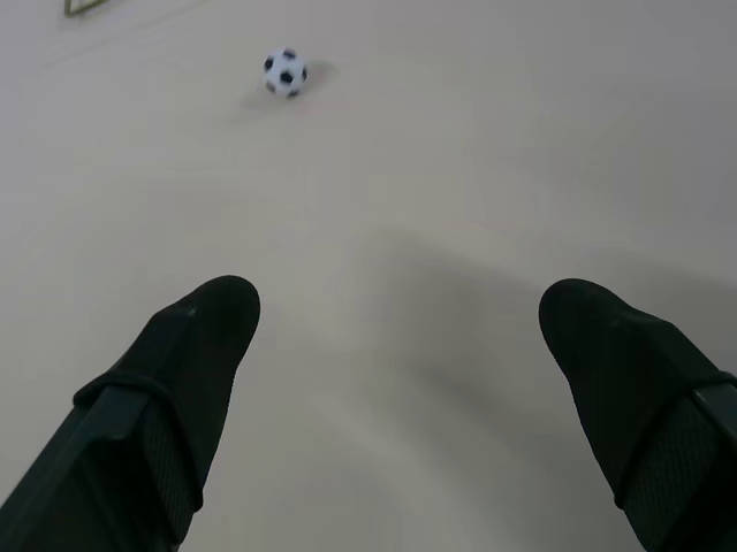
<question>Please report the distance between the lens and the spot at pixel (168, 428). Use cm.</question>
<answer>6 cm</answer>
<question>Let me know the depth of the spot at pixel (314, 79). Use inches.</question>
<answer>10 in</answer>
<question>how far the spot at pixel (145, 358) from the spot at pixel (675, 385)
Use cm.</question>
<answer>8 cm</answer>
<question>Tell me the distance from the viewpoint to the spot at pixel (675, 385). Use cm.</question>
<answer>6 cm</answer>
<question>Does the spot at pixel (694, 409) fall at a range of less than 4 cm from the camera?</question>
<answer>no</answer>
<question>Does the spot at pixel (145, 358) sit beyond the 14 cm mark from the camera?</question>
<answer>no</answer>
